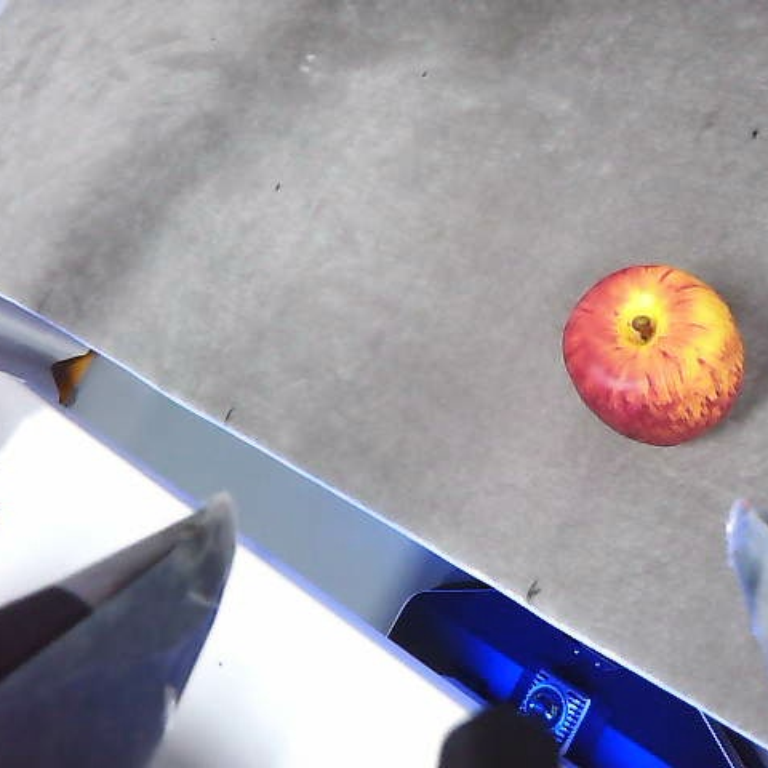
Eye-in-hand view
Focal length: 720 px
In the gripper's forward direction, the gap from the tips to the apple at (655, 352) measures 145 mm.
I need to move sideways to line up with the apple at (655, 352), and the move is 64 mm right.
